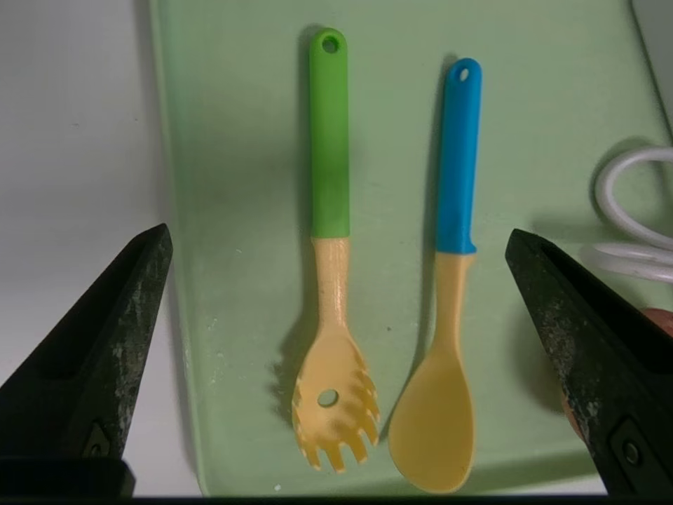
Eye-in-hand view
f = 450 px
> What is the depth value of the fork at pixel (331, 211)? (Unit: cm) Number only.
17.7
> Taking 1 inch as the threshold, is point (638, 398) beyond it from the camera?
Yes.
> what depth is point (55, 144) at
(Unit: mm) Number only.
160
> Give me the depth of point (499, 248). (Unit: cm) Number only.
20.8
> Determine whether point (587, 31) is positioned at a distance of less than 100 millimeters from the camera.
No.
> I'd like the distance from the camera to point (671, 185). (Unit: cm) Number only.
22.2
